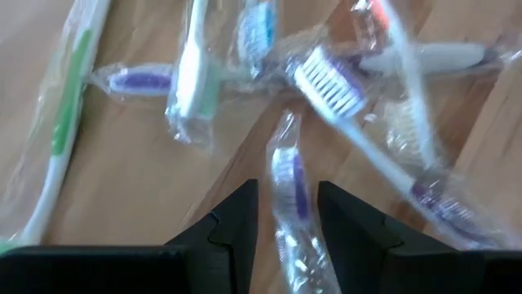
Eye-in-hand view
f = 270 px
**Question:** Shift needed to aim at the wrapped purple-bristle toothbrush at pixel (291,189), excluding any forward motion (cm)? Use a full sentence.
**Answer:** Centering the claw on the wrapped purple-bristle toothbrush at pixel (291,189) means moving it 0.2 cm right and 0.1 cm up.

